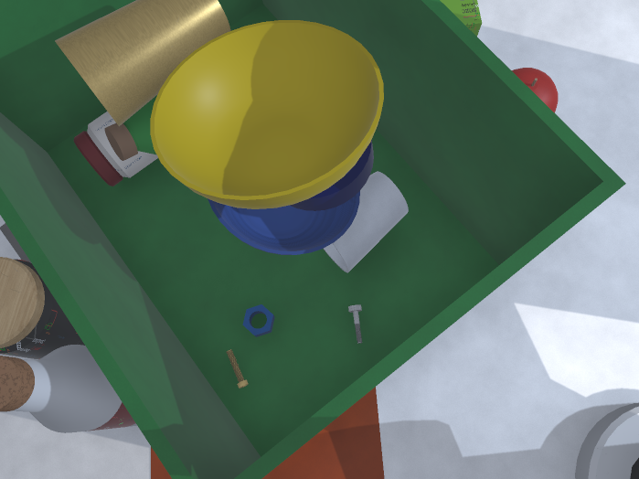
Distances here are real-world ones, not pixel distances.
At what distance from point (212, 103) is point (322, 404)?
27.8 cm

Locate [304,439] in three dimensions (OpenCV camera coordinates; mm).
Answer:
(-8, 106, 298)

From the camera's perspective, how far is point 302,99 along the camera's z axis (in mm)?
457

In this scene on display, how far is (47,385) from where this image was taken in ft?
1.088

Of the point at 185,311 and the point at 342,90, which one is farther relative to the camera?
the point at 185,311

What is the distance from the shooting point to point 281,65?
1.491 ft

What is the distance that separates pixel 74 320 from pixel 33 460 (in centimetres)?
27.4

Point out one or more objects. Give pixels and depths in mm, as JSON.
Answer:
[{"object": "nut", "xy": [254, 312], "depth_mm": 525}, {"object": "bolt", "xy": [237, 369], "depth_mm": 516}, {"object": "bowl", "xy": [268, 113], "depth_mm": 460}]

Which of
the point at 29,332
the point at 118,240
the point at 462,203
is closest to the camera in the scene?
the point at 29,332

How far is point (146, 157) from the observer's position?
54.7 cm

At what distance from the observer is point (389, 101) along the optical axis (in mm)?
512

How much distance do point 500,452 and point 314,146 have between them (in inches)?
12.25

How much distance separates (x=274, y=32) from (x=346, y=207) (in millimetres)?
148

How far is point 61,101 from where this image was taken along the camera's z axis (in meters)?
0.550

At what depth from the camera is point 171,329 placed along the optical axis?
53.5 cm

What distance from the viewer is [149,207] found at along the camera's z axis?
571 mm

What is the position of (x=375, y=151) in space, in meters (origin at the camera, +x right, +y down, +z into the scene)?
(0.056, -0.089, 0.578)

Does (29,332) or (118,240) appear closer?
(29,332)
